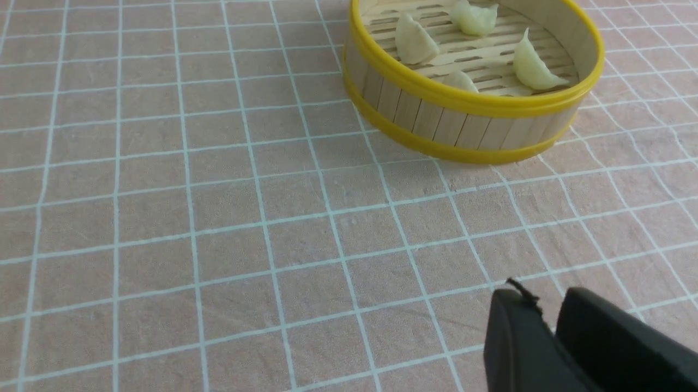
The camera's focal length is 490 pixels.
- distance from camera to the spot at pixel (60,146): 37 cm
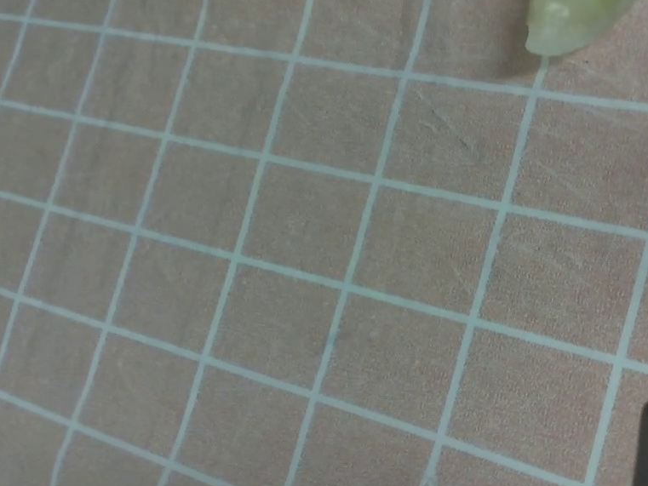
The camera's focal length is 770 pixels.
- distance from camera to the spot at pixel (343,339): 29 cm
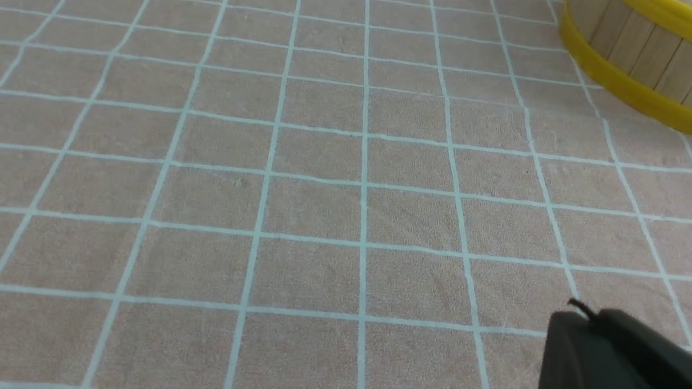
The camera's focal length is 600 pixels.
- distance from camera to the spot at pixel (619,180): 33 cm
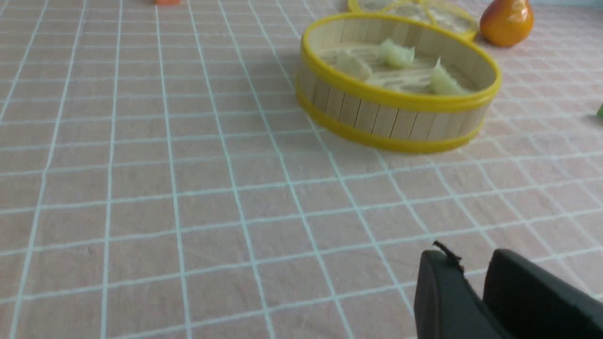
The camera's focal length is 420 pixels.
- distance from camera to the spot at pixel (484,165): 43 cm
